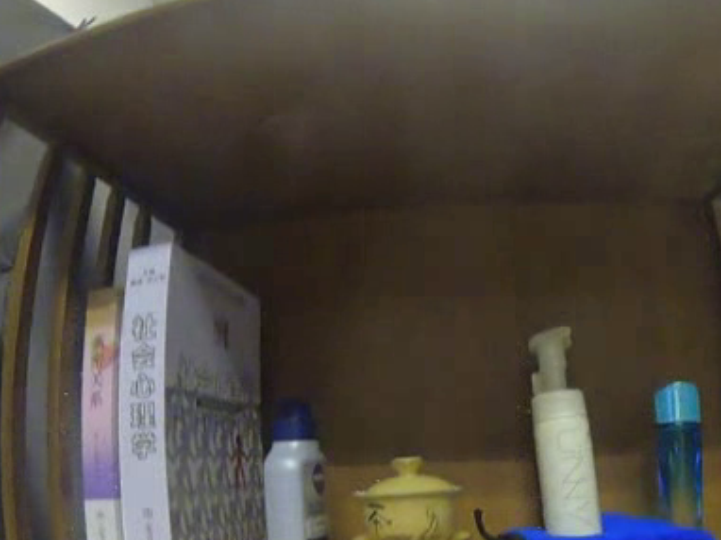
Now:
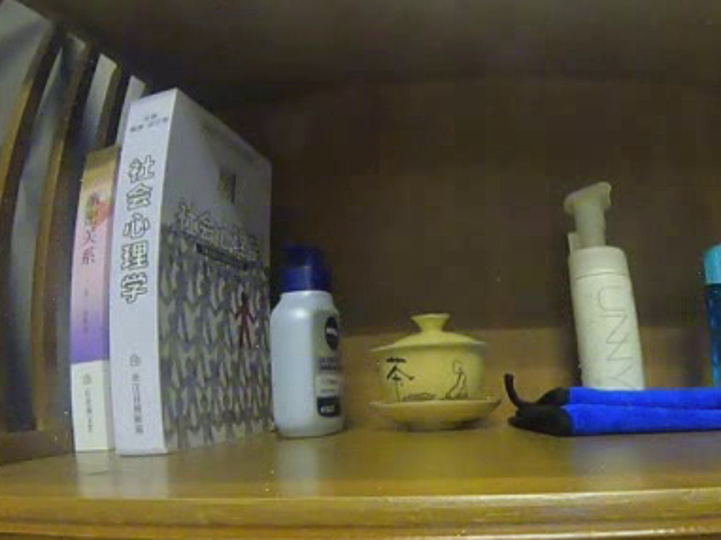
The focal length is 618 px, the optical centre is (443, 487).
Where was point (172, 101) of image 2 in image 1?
[168, 254]
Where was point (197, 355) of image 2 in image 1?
[200, 503]
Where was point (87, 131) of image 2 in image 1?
[88, 258]
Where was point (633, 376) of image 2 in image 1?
[588, 512]
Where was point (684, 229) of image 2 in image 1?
[640, 356]
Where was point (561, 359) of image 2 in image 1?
[526, 493]
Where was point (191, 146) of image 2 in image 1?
[187, 300]
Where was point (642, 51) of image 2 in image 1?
[607, 178]
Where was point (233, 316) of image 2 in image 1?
[229, 459]
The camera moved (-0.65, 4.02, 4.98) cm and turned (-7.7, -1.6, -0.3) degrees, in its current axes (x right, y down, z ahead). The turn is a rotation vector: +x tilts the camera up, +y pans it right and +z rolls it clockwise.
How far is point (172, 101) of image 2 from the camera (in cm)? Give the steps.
In image 1: (168, 254)
Lens distortion: too large to triangulate
Depth by eye ≈ 24.4 cm
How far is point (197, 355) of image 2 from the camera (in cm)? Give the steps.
In image 1: (200, 503)
Lens distortion: too large to triangulate
Depth by eye ≈ 30.5 cm
